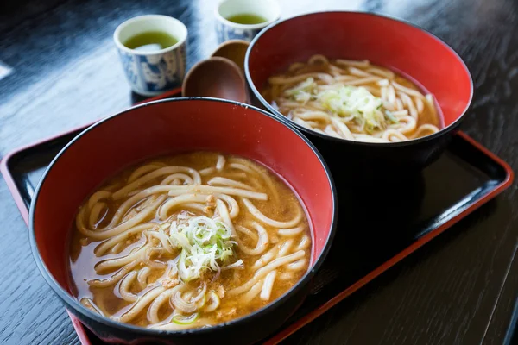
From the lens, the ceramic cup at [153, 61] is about 0.643 meters away.
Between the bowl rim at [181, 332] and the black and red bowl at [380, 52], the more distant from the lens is the black and red bowl.
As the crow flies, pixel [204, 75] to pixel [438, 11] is 0.351 meters.
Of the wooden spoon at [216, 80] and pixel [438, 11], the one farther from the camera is pixel [438, 11].
